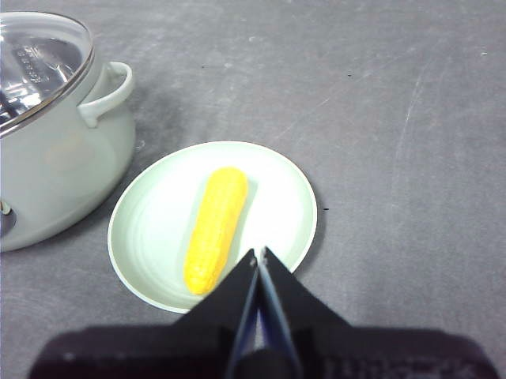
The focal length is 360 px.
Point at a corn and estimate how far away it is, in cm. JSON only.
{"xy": [225, 193], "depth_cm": 33.9}
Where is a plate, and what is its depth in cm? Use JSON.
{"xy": [152, 223], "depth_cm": 36.6}
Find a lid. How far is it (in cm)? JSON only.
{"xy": [46, 47], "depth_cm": 40.1}
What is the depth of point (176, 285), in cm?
31.9
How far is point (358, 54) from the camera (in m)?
0.55
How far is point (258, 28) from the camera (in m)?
0.62
